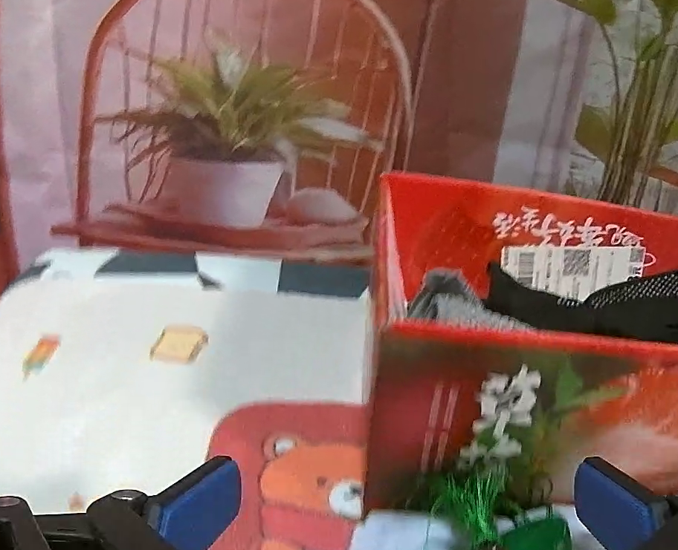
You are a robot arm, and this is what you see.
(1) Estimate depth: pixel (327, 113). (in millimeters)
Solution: Around 604 mm.
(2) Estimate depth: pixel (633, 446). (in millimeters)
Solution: Around 230 mm.
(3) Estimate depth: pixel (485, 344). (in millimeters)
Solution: Around 212 mm.
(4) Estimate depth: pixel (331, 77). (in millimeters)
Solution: Around 586 mm.
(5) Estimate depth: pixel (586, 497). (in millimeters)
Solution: Around 119 mm.
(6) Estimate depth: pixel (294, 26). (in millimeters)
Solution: Around 560 mm.
